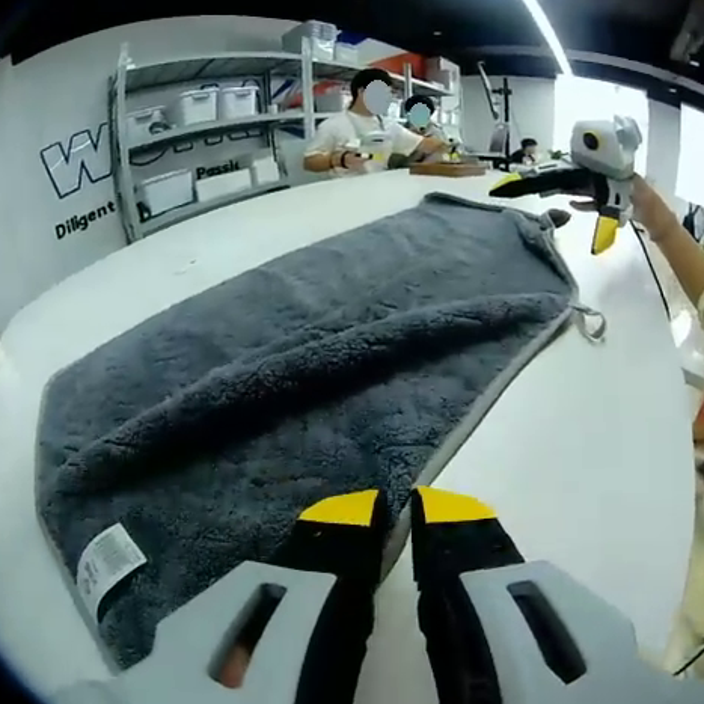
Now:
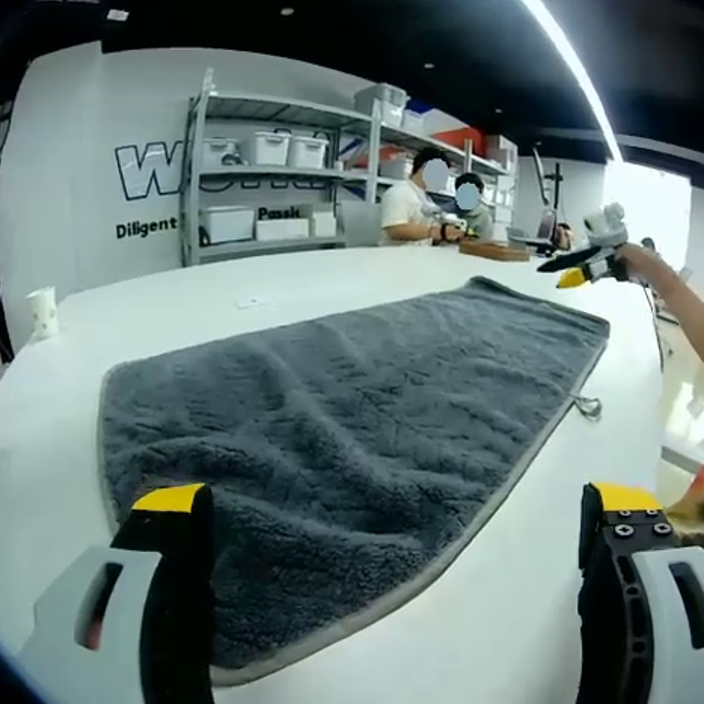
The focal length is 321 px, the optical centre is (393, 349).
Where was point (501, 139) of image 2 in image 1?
[441, 60]
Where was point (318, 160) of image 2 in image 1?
[250, 107]
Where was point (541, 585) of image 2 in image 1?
[587, 573]
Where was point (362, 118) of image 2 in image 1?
[291, 57]
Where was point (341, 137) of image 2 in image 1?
[271, 81]
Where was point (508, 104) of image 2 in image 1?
[448, 26]
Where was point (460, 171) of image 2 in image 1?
[402, 95]
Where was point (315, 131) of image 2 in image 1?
[244, 80]
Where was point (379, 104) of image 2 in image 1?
[307, 41]
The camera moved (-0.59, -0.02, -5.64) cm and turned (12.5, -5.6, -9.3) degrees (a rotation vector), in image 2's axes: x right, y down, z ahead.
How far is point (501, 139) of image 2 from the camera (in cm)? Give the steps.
Match in image 1: (441, 60)
Lens distortion: too large to triangulate
Estimated depth: about 435.0 cm
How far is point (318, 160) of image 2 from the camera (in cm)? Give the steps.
Match in image 1: (250, 107)
Lens distortion: too large to triangulate
Estimated depth: about 211.5 cm
